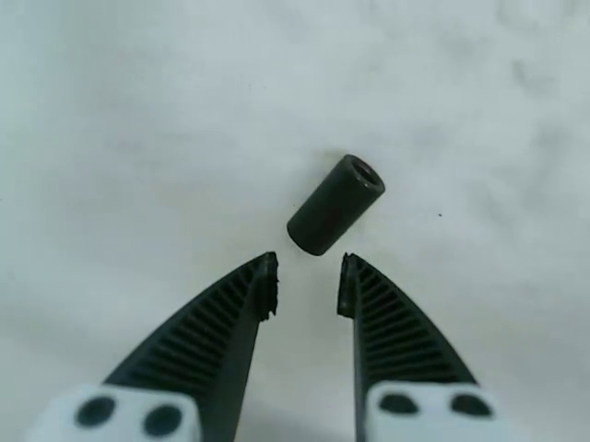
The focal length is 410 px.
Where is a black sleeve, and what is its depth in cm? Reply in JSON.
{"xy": [334, 207], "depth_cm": 15.1}
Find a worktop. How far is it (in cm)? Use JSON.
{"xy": [112, 110], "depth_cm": 17.2}
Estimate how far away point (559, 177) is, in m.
0.134
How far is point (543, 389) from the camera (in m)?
0.159
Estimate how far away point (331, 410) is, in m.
0.195
